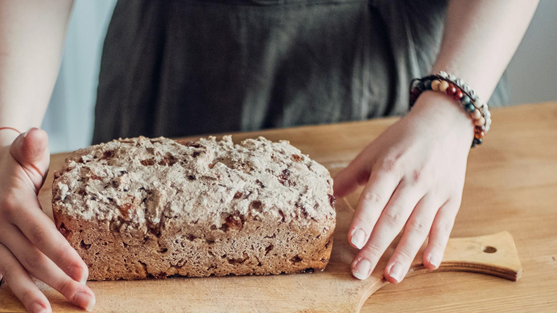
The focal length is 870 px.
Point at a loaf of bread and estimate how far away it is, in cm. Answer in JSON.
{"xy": [195, 209], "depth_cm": 65.2}
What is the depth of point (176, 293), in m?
0.660
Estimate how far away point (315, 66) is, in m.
0.892
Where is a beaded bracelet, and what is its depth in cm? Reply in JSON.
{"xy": [458, 96], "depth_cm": 73.6}
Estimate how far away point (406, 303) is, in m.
0.657
